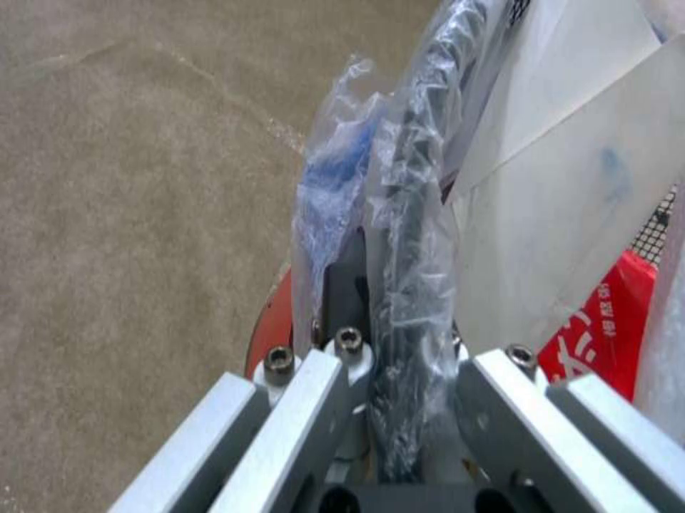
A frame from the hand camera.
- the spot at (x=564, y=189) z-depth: 0.152m
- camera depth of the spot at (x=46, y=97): 0.621m
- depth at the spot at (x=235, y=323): 0.517m
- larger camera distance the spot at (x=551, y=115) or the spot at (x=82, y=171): The spot at (x=82, y=171)
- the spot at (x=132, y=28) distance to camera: 0.763m
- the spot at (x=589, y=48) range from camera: 0.141m
